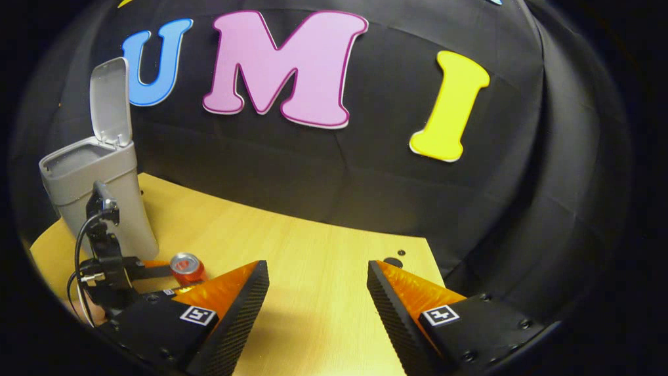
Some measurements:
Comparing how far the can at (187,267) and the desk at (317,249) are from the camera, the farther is the desk.
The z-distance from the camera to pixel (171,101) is 39 cm.
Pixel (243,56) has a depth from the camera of 33 cm.
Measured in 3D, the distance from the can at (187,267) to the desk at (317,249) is 36 cm.
